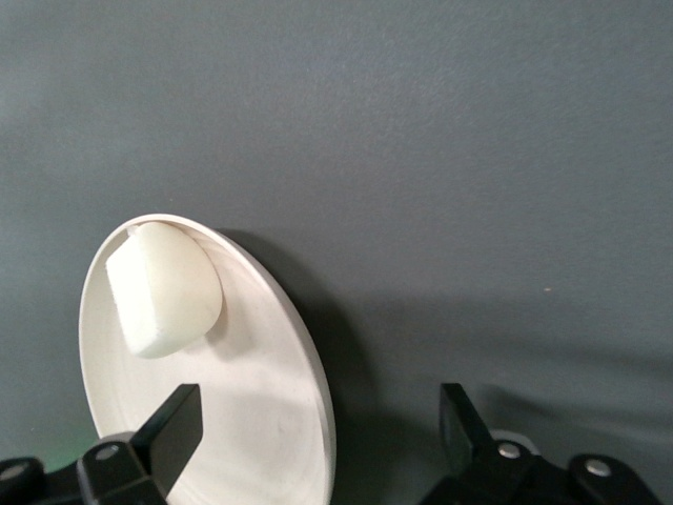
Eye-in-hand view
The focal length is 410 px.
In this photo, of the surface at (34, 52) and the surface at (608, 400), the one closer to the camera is the surface at (608, 400).
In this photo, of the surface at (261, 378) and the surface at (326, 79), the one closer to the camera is the surface at (326, 79).
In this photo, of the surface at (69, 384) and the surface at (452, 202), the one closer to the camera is the surface at (452, 202).
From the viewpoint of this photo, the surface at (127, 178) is 25 centimetres away.
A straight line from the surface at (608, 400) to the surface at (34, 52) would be 40 centimetres long.
